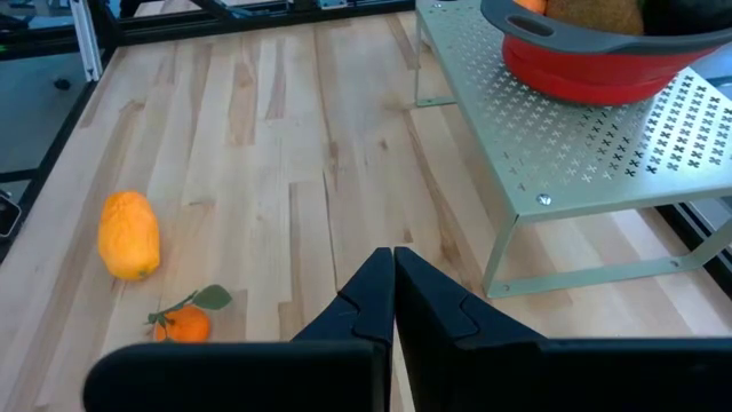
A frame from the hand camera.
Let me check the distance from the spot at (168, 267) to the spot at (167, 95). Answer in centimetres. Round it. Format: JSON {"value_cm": 33}
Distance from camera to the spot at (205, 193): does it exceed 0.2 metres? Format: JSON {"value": true}
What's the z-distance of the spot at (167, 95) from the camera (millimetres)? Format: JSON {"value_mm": 588}
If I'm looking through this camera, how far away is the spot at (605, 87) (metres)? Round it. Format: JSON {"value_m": 0.28}
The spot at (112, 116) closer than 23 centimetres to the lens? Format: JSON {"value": false}
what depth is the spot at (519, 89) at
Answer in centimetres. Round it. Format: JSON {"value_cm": 33}
